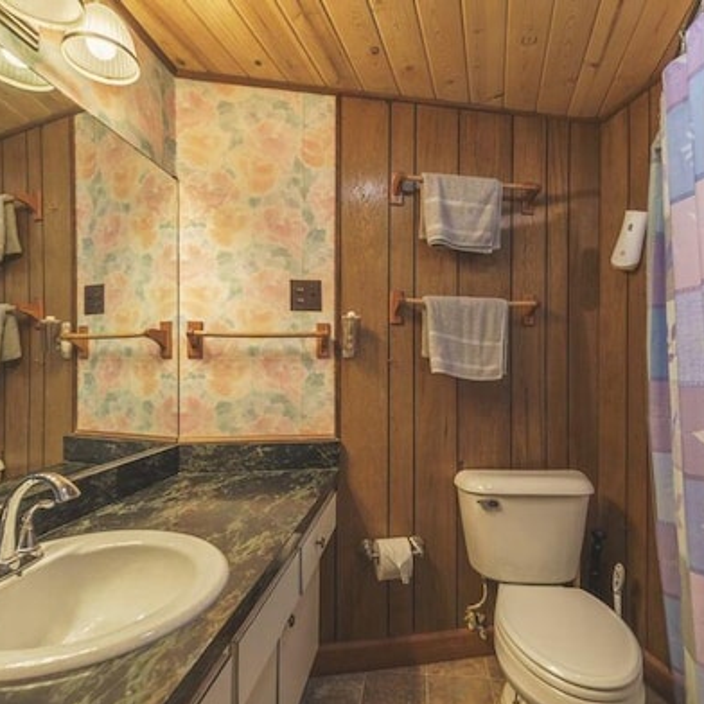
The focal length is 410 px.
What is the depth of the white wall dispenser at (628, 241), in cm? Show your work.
Edges: (635, 210), (623, 271)
True size ~ 22.6 cm
Apparent size = sqrt((635 - 623)**2 + (271 - 210)**2) = 62 px
Distance from the camera = focal length * true size / apparent size = 410 * 22.6 / 62 = 149.5 cm
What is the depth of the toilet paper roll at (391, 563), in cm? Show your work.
Edges: (403, 536), (403, 583)
True size ~ 16.9 cm
Apparent size = 583 - 536 = 47 px
Distance from the camera = focal length * true size / apparent size = 410 * 16.9 / 47 = 147.4 cm
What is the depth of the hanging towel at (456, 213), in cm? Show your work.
Edges: (421, 213), (501, 213)
True size ~ 29.9 cm
Apparent size = 501 - 421 = 80 px
Distance from the camera = focal length * true size / apparent size = 410 * 29.9 / 80 = 153.2 cm
